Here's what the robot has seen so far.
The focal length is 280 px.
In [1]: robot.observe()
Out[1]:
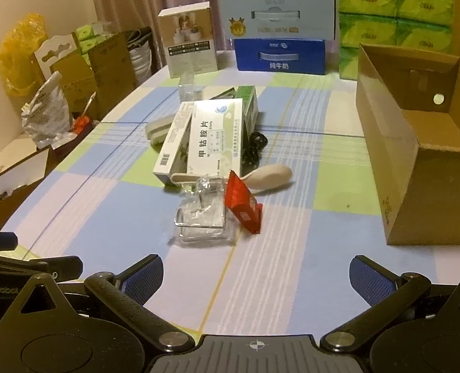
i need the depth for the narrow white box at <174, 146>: 37.8 centimeters from the camera.
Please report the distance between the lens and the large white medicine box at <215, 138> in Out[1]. 37.2 centimeters.
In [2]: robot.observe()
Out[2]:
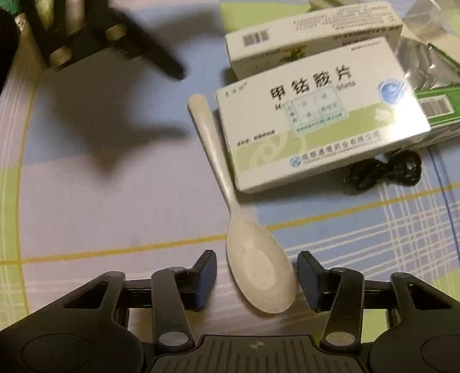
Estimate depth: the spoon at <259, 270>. Roughly 15.1 centimeters from the viewpoint.
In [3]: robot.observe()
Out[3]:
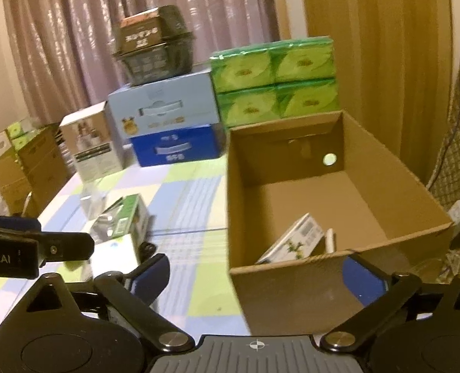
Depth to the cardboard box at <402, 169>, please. Depth: 29.1 centimeters.
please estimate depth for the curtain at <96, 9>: Estimated at 132.6 centimeters.
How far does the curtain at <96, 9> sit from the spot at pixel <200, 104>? My estimate is 134.7 centimeters.
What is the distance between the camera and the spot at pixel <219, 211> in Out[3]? Roughly 51.7 centimeters.
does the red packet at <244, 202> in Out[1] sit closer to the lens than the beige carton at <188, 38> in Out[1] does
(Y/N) Y
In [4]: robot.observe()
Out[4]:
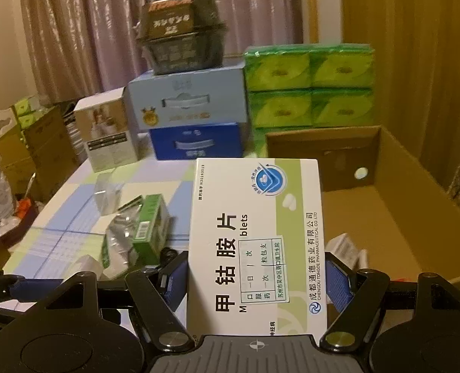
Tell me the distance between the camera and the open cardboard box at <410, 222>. Roughly 36.8 centimeters from the viewpoint.
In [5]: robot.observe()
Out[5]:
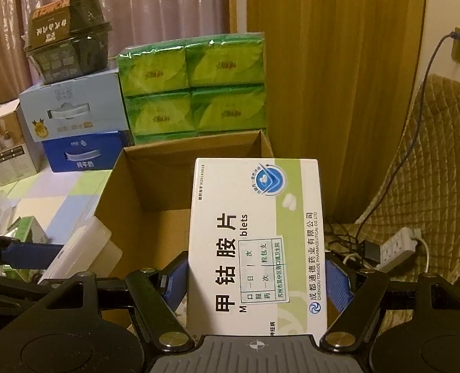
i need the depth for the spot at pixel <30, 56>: Close to 45.1 centimeters.
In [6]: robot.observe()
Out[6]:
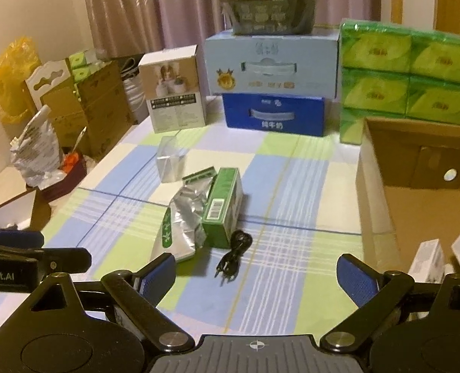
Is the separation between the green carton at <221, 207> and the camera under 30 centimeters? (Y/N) N
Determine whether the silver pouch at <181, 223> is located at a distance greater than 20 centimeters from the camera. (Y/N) Y
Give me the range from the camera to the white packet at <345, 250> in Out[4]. I'd say 34.5 centimeters.
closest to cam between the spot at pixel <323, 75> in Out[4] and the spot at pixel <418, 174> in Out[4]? Closer: the spot at pixel <418, 174> in Out[4]
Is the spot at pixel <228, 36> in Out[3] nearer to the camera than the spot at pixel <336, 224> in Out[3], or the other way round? Looks like the spot at pixel <336, 224> in Out[3].
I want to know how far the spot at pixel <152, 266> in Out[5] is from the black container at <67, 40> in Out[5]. They're about 43.9 centimeters apart.
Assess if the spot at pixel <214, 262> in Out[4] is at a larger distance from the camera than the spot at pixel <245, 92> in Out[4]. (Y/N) N
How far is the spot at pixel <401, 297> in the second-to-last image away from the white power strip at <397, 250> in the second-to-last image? Around 65.8 centimeters, point to point.
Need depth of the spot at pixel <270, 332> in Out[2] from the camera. About 14.8 centimeters from the camera.
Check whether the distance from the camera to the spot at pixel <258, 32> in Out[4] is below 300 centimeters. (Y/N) Y
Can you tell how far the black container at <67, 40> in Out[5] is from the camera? I'd estimate 42.5 centimeters.
